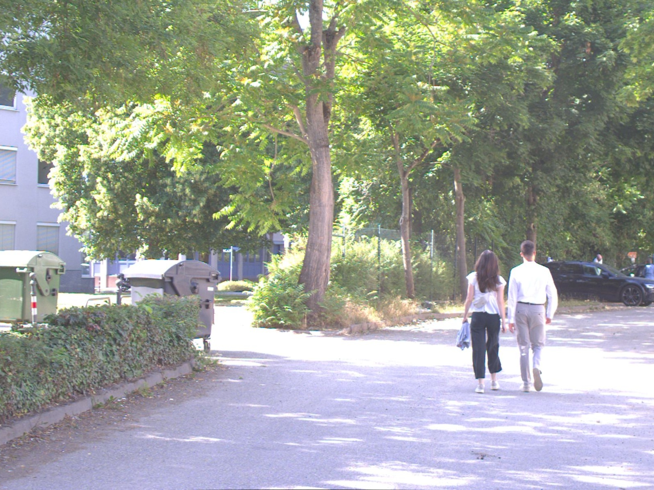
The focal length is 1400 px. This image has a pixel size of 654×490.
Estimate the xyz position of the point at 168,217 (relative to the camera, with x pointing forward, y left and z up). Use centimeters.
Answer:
(4151, 470, 83)

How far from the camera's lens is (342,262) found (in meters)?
27.4

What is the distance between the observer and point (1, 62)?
11.9 metres

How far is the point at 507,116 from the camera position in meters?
36.2

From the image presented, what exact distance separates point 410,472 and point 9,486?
300 centimetres

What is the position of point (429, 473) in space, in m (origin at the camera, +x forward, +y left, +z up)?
(10.36, -0.76, -1.67)

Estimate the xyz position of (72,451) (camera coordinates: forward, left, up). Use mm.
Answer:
(10492, 1907, -1538)

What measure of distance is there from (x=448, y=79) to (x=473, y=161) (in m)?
5.16

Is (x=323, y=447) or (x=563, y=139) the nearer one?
(x=323, y=447)

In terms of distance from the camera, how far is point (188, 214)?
1644 inches

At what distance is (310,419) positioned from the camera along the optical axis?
13235mm

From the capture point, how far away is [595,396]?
1643 centimetres

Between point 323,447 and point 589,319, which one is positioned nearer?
point 323,447

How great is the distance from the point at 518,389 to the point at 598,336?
10.5m

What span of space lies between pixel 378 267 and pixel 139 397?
17882mm

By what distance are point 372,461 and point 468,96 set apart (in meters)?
21.5

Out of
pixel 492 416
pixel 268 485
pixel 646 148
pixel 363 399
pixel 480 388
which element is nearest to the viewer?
pixel 268 485

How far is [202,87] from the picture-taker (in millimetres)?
16338

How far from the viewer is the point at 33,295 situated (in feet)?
77.9

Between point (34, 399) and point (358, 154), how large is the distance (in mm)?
17905

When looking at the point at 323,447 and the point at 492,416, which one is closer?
the point at 323,447

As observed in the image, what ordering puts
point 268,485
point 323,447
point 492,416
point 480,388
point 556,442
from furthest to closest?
point 480,388, point 492,416, point 556,442, point 323,447, point 268,485

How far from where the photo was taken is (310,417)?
43.9ft
